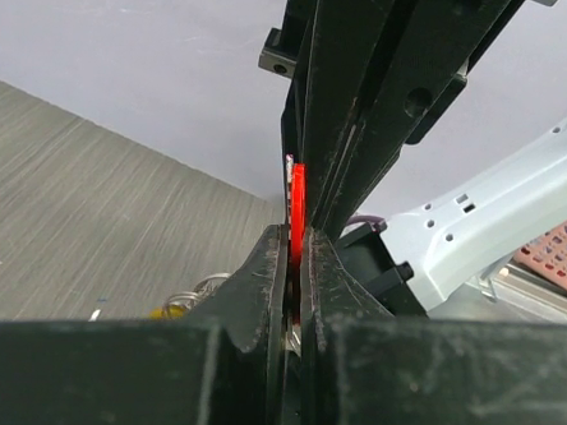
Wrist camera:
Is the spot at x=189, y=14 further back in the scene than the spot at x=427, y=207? Yes
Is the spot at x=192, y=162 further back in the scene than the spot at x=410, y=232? Yes
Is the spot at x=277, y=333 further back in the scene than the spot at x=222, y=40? No
